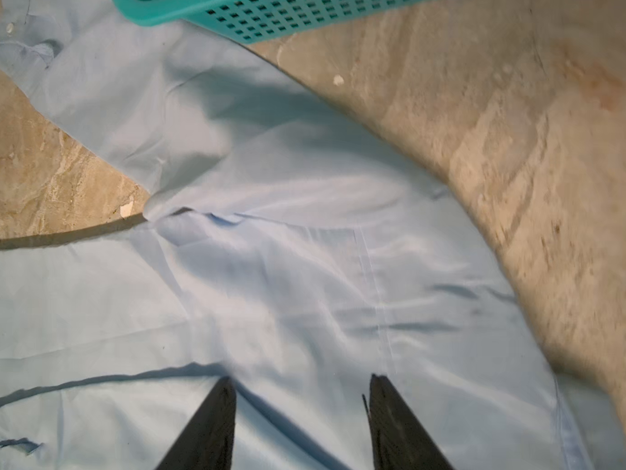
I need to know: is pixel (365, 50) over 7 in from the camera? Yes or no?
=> Yes.
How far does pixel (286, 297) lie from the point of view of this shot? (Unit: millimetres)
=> 270 mm or so.
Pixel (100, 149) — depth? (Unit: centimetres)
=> 30.9 cm or so.
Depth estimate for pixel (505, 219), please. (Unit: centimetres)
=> The camera is 22.7 cm from pixel (505, 219).
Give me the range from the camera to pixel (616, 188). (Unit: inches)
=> I'd say 8.3 in.
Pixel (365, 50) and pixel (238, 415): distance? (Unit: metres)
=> 0.320 m
